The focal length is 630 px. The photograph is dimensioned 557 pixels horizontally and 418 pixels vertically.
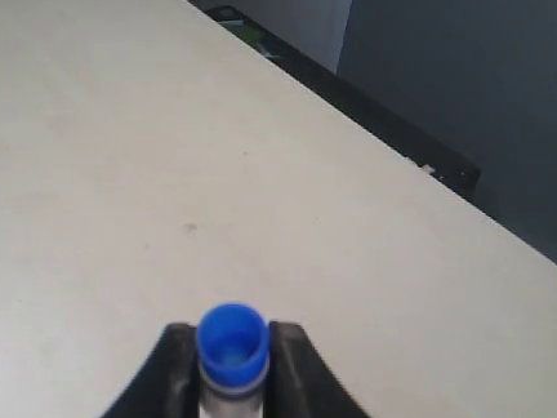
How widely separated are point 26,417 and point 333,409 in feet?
0.880

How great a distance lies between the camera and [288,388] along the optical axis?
0.093m

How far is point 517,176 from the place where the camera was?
2.699 ft

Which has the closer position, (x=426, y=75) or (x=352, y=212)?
(x=352, y=212)

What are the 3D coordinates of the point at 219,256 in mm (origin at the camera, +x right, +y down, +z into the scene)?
(-38, 31, 411)

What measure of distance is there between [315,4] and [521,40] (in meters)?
0.383

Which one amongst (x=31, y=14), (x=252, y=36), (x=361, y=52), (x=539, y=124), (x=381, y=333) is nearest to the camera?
(x=381, y=333)

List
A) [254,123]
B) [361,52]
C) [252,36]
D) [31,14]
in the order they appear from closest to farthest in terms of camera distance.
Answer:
[254,123]
[31,14]
[361,52]
[252,36]

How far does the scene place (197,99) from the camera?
54.6 centimetres

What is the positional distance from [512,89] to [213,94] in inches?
16.12

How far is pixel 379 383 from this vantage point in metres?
0.356

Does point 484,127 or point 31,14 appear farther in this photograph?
point 484,127

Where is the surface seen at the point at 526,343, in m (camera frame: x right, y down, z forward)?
(0.147, 0.080, 0.394)

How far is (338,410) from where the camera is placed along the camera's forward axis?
87 mm

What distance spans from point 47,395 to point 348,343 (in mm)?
168

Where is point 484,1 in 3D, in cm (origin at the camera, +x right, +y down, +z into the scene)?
(24.4, -24.7, 77.8)

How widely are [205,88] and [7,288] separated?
0.267 meters

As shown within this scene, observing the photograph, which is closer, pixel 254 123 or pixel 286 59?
pixel 254 123

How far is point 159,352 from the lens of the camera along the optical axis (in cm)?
10.1

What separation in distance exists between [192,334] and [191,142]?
0.400 metres

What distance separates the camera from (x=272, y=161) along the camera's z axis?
1.622ft

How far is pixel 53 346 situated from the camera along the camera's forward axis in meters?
0.341

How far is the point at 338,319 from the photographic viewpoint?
0.385 meters
